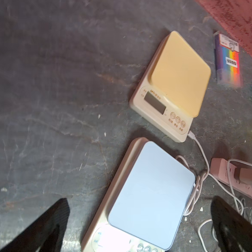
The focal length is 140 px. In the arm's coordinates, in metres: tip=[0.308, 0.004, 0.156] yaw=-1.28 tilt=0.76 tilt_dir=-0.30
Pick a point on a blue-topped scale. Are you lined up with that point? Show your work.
Blue-topped scale: pixel (149, 195)
Going straight down, the gripper lands at: (95, 170)
Error right in the picture ≈ 0.078 m
Error up in the picture ≈ -0.037 m
Picture right, in the arm's axes = (cos(yaw), sin(yaw)) = (cos(-1.28), sin(-1.28)) = (0.287, -0.958)
Picture up, in the arm's axes = (-sin(yaw), cos(yaw)) = (0.958, 0.287)
Move = error right * picture right + error up * picture up = 0.078 * (0.287, -0.958) + (-0.037) * (0.958, 0.287) = (-0.013, -0.085) m
Goal = tip + move = (0.308, 0.004) + (-0.013, -0.085) = (0.295, -0.081) m
Distance to move = sqrt((-0.013)^2 + (-0.085)^2) = 0.086 m
Lined up (within 0.02 m)? 0.086 >= 0.02, so no
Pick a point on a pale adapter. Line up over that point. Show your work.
Pale adapter: pixel (251, 175)
Going straight down, the gripper lands at: (95, 170)
Error right in the picture ≈ 0.318 m
Error up in the picture ≈ -0.025 m
Picture right, in the arm's axes = (cos(yaw), sin(yaw)) = (cos(-1.28), sin(-1.28)) = (0.287, -0.958)
Picture up, in the arm's axes = (-sin(yaw), cos(yaw)) = (0.958, 0.287)
Move = error right * picture right + error up * picture up = 0.318 * (0.287, -0.958) + (-0.025) * (0.958, 0.287) = (0.067, -0.312) m
Goal = tip + move = (0.308, 0.004) + (0.067, -0.312) = (0.375, -0.308) m
Distance to move = sqrt(0.067^2 + (-0.312)^2) = 0.319 m
Lined up before the move (within 0.02 m)? 0.319 >= 0.02, so no
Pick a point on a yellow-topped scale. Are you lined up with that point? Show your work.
Yellow-topped scale: pixel (178, 84)
Going straight down, the gripper lands at: (95, 170)
Error right in the picture ≈ 0.142 m
Error up in the picture ≈ 0.143 m
Picture right, in the arm's axes = (cos(yaw), sin(yaw)) = (cos(-1.28), sin(-1.28)) = (0.287, -0.958)
Picture up, in the arm's axes = (-sin(yaw), cos(yaw)) = (0.958, 0.287)
Move = error right * picture right + error up * picture up = 0.142 * (0.287, -0.958) + 0.143 * (0.958, 0.287) = (0.178, -0.095) m
Goal = tip + move = (0.308, 0.004) + (0.178, -0.095) = (0.486, -0.091) m
Distance to move = sqrt(0.178^2 + (-0.095)^2) = 0.202 m
Lined up (within 0.02 m)? 0.202 >= 0.02, so no
